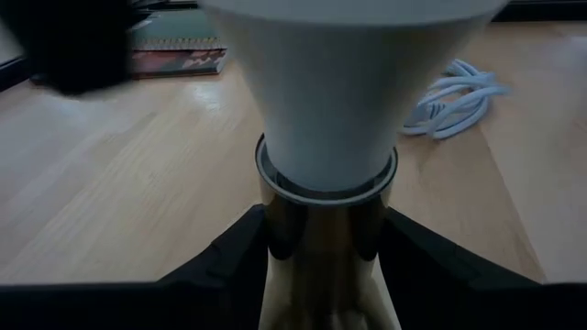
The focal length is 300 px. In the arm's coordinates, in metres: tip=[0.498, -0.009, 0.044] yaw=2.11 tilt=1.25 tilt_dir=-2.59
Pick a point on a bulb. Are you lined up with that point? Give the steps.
Bulb: at (330, 92)
Where the gripper would land if lowered vertically: (322, 285)
Offset right in the image ≈ -0.002 m
Offset up in the image ≈ -0.026 m (measured parallel to the ground, though from here the point appears above the landing spot)
Image right, in the arm's axes = (cos(yaw), sin(yaw)) = (cos(2.11), sin(2.11)) = (-0.513, 0.858)
Image up, in the arm's axes = (-sin(yaw), cos(yaw)) = (-0.858, -0.513)
Move = offset right × image right + offset up × image up = -0.002 × (-0.513, 0.858) + (-0.026) × (-0.858, -0.513) = (0.023, 0.012) m
Target = tip + move = (0.498, -0.009) + (0.023, 0.012) = (0.521, 0.003) m
Length of the move = √(0.023² + 0.012²) = 0.026 m
Lined up (within 0.02 m)? 0.026 ≥ 0.02, so no
